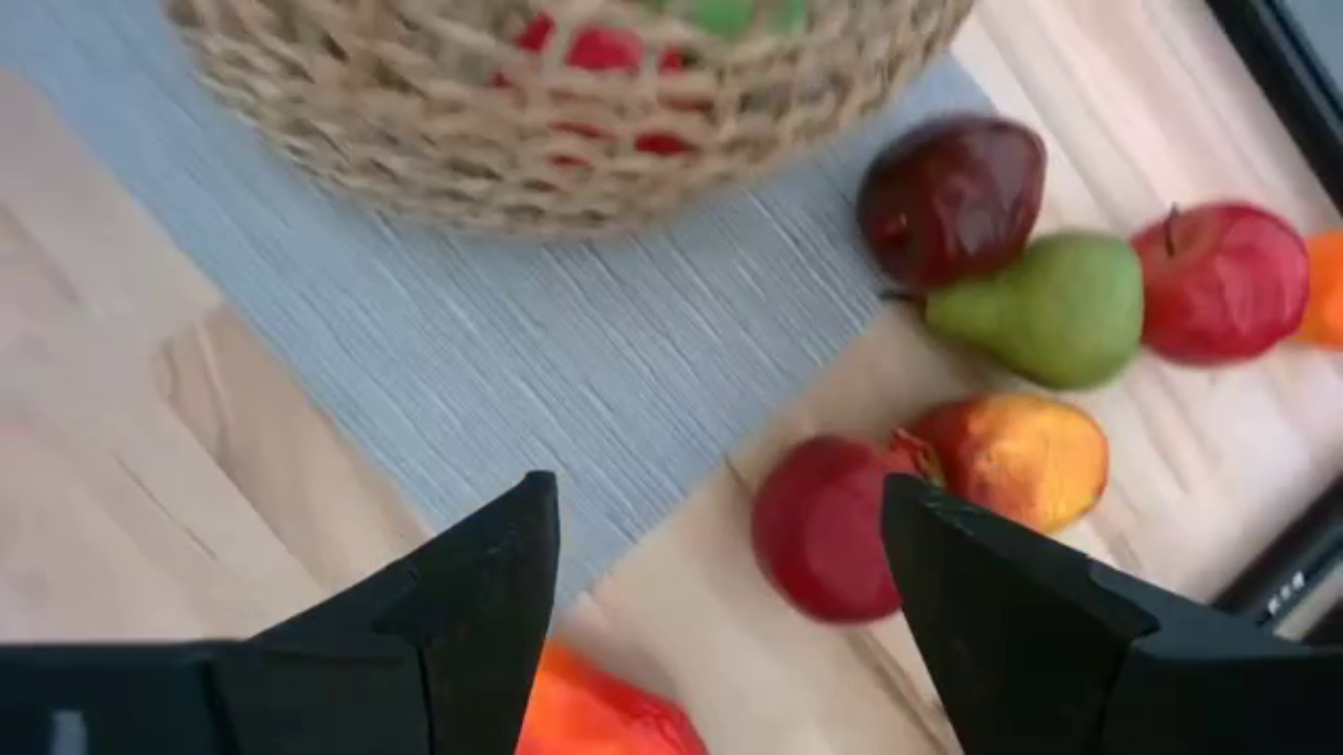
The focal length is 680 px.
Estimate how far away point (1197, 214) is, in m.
0.33
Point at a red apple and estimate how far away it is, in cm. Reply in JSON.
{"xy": [1222, 282], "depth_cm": 31.1}
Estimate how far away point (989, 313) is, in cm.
31.6
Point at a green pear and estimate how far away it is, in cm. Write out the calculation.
Position in the image: (1050, 309)
Edges: (1016, 258), (1080, 388)
Apparent size = √((1080 − 1016)² + (388 − 258)²) = 145 px
Physical size ≈ 6.7 cm
Depth = focal length × physical size / apparent size = 680 × 6.7 / 145 = 31.4 cm
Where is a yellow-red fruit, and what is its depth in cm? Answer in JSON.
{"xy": [1016, 460], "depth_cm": 29.2}
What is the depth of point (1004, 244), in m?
0.30
